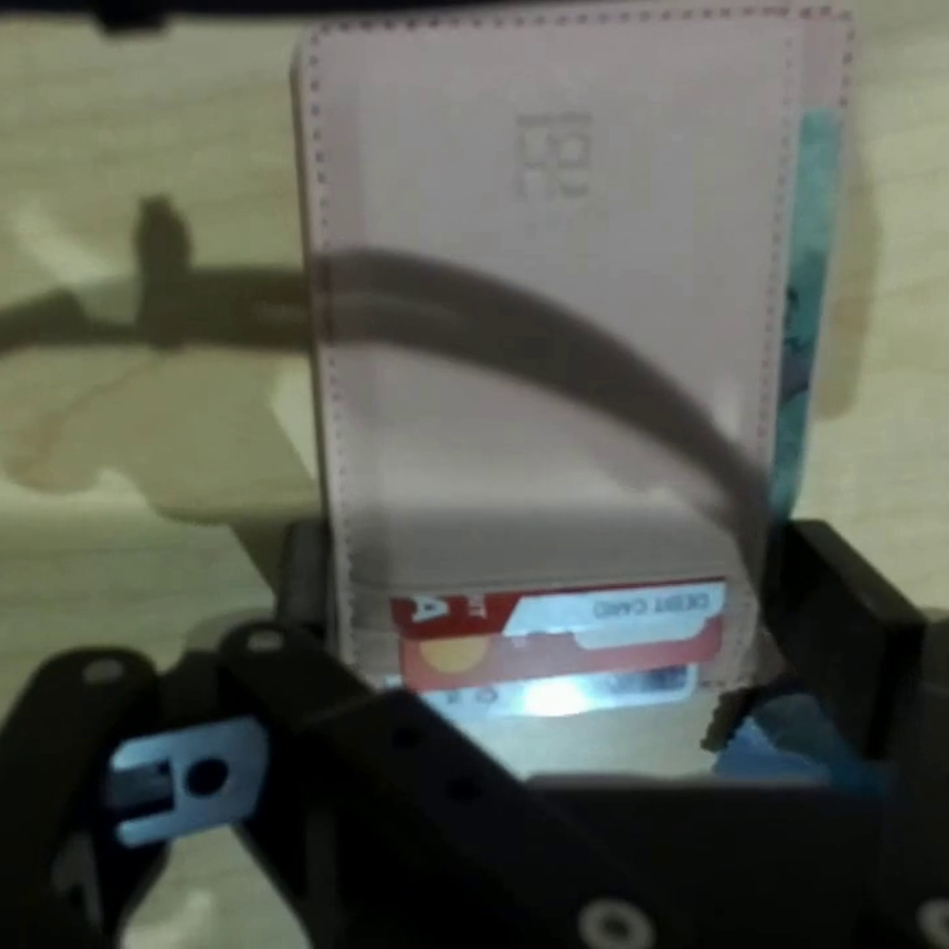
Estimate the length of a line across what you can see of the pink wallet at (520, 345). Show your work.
Actual size: about 6.8 cm
Edge pixels: (316, 345), (780, 345)
Size in pixels = 780 - 316 = 464 px
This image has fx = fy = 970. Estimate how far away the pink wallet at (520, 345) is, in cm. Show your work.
Distance = focal length * actual size / size in pixels = 970 * 6.8 / 464 = 14.2 cm
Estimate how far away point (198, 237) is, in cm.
14.2
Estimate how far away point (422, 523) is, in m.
0.15
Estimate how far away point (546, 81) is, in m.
0.13
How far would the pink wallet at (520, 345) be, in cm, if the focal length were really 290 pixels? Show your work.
Distance = focal length * actual size / size in pixels = 290 * 6.8 / 464 = 4.2 cm
